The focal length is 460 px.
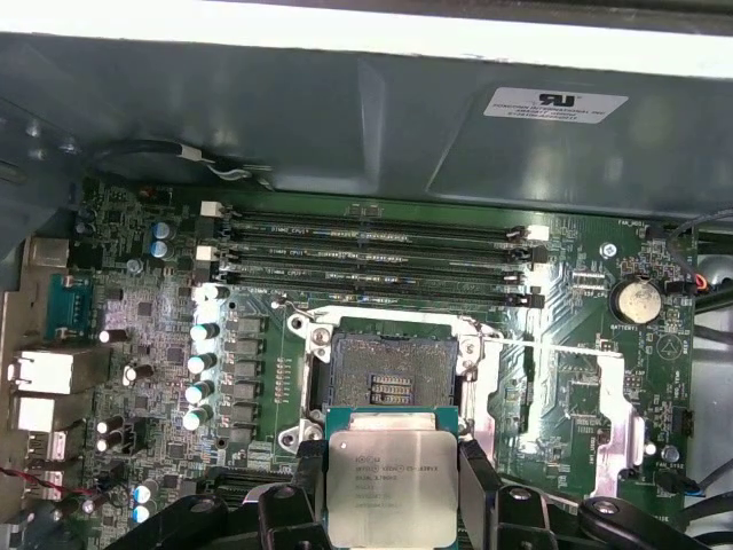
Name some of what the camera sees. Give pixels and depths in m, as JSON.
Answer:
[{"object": "cpu", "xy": [389, 487], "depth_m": 0.148}, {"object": "motherboard", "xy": [139, 311], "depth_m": 0.219}, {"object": "white sticker", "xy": [558, 105], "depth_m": 0.110}, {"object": "case wall", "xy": [345, 115], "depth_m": 0.128}]

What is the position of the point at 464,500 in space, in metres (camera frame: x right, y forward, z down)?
(0.031, 0.140, 0.068)

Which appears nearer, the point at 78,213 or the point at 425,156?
the point at 425,156

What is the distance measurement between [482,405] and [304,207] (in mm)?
124

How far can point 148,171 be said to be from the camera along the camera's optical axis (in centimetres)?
19.9

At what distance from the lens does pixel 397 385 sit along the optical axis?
215 millimetres

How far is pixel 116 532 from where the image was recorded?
21.7 cm

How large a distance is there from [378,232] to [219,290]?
0.081 m

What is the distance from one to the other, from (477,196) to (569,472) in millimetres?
138

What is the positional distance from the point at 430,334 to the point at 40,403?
0.173 metres

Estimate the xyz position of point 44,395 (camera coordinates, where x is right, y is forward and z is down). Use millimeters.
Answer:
(-137, 192, 50)

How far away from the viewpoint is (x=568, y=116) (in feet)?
0.377

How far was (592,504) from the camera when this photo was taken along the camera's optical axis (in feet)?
0.346

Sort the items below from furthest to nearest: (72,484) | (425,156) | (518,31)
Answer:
(72,484) > (425,156) > (518,31)

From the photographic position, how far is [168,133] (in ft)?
0.520

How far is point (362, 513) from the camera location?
148mm

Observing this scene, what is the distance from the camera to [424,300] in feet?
0.711
